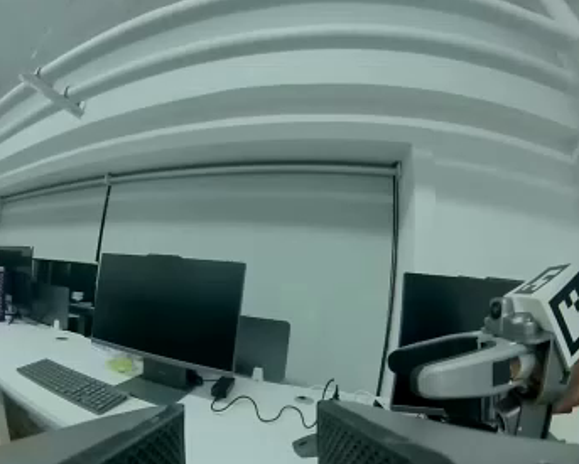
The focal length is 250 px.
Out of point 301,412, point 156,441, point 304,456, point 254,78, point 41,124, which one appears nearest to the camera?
point 156,441

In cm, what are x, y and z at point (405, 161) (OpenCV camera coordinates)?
(54.9, -34.5, 118.7)

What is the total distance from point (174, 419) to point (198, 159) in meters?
1.473

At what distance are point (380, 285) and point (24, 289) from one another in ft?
6.478

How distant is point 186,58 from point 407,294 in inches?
47.47

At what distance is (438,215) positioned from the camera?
3.377 feet

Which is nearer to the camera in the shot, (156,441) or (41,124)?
(156,441)

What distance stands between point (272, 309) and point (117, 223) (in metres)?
1.170

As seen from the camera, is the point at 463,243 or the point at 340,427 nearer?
the point at 340,427

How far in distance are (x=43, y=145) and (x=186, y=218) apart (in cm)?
138.6

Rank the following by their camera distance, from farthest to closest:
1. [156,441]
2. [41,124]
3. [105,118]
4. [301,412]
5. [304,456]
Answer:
[41,124], [105,118], [301,412], [304,456], [156,441]

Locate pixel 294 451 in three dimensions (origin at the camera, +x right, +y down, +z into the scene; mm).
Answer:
(26, 495, 449)

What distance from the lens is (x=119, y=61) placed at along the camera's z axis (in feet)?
3.643

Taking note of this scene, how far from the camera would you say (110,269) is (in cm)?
74.2

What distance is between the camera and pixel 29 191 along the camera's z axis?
1673mm

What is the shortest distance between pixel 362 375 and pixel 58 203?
247.6 cm

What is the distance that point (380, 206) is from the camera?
4.168 ft

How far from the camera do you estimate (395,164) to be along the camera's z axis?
1270mm

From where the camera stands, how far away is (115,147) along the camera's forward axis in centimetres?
134.6

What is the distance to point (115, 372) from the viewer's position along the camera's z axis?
0.702 metres

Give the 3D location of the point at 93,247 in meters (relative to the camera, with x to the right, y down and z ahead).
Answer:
(-1.328, 0.055, 1.448)

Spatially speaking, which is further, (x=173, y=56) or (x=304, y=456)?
(x=173, y=56)

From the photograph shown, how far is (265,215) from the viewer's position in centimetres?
132.8
